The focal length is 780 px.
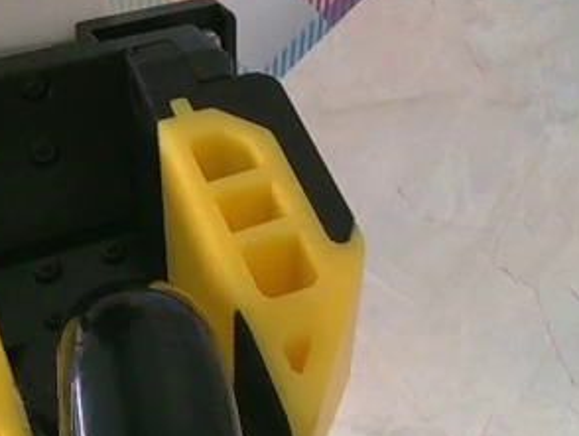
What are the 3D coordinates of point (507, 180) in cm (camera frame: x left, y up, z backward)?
(-12.8, 2.2, -49.6)

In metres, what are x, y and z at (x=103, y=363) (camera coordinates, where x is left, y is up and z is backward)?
(0.020, -0.016, -0.081)

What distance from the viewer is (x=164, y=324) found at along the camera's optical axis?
0.084 m

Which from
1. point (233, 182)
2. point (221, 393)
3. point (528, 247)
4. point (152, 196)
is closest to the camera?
point (221, 393)

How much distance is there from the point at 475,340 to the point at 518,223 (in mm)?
75

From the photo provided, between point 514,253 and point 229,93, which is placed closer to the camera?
point 229,93

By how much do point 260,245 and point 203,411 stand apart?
0.159ft

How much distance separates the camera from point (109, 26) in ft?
0.518

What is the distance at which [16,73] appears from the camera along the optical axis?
14.1cm

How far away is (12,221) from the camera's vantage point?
0.507 ft

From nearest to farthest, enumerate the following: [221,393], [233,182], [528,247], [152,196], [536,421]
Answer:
[221,393], [233,182], [152,196], [536,421], [528,247]

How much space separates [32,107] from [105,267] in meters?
0.040

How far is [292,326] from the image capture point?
0.119 metres

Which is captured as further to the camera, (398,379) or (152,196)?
(398,379)

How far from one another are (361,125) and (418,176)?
9.0 centimetres

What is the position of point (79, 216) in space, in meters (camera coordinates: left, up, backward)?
(0.045, 0.000, -0.160)

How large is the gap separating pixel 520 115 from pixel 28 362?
0.422 meters

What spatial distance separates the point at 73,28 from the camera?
0.514ft

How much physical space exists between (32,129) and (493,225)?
1.232 feet

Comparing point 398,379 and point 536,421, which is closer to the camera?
point 536,421

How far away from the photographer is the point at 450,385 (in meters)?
0.440

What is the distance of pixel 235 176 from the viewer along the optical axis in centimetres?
13.2

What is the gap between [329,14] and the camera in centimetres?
78.7
